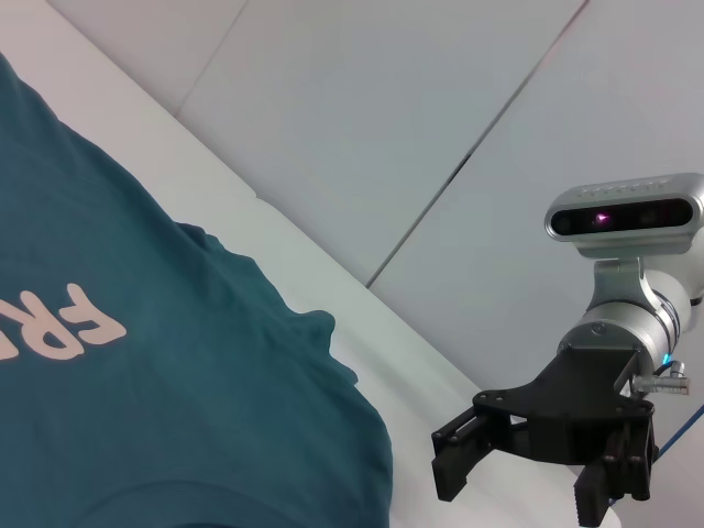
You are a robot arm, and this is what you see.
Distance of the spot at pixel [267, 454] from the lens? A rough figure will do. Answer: 38 centimeters.
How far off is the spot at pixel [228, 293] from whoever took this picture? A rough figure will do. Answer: 51 centimeters.
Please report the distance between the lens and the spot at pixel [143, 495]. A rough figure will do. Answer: 29 centimeters.
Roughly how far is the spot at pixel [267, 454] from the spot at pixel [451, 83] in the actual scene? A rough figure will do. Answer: 59 centimeters.
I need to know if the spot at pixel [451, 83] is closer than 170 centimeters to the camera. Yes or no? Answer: Yes.
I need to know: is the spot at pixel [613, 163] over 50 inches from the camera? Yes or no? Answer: No.
